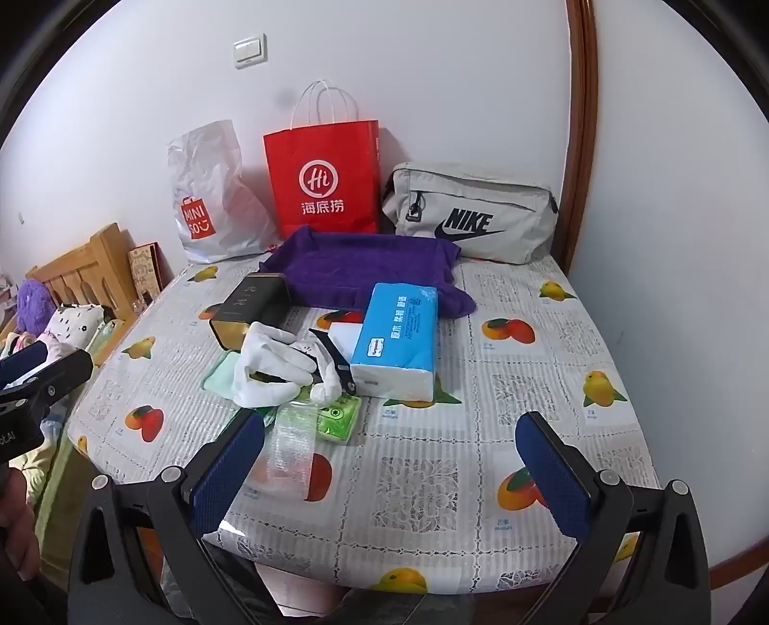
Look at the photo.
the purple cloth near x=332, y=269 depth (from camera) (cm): 55.8
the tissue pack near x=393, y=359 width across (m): 0.087
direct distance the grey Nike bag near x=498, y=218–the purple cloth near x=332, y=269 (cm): 34.5
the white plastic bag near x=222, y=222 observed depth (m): 0.534
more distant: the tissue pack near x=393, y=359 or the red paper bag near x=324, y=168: red paper bag
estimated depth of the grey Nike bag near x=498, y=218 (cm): 53.5
